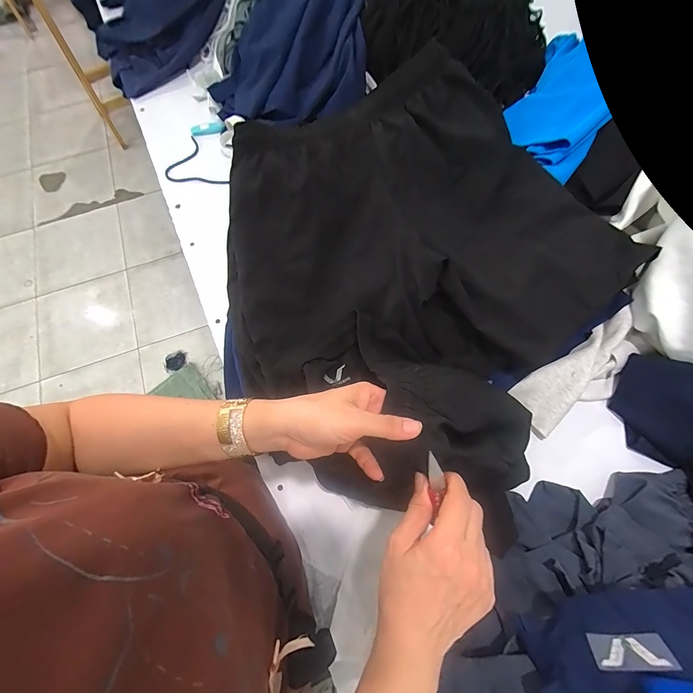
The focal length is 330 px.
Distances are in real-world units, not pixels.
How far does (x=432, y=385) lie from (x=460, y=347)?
0.572ft

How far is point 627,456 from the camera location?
1.501 feet

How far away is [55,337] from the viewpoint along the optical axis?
1.380 meters

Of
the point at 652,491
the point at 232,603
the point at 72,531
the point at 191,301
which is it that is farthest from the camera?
the point at 191,301

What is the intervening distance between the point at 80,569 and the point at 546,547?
0.471 m

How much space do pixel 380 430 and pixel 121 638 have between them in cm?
18.7

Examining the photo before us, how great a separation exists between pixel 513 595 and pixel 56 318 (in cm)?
177.6

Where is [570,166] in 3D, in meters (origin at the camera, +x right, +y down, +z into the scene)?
(0.361, -0.289, 0.528)

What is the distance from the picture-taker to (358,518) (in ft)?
1.482

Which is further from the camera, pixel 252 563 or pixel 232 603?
pixel 252 563

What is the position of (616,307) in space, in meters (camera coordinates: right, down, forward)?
(0.372, -0.054, 0.453)

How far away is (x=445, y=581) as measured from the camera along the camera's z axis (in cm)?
22.8

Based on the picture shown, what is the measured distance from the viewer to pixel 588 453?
1.528 ft

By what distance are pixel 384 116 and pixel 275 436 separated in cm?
45.9

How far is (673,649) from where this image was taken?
0.262 m

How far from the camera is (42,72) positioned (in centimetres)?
171.8

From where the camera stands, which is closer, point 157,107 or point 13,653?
point 13,653

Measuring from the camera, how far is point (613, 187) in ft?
1.684

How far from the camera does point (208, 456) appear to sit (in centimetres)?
29.0

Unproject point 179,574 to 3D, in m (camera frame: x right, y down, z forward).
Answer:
(-0.101, 0.138, 0.199)

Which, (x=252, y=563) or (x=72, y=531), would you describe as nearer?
(x=72, y=531)

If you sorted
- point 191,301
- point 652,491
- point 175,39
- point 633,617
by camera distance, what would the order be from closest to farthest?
point 633,617 < point 652,491 < point 175,39 < point 191,301

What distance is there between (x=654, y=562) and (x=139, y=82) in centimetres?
128.4
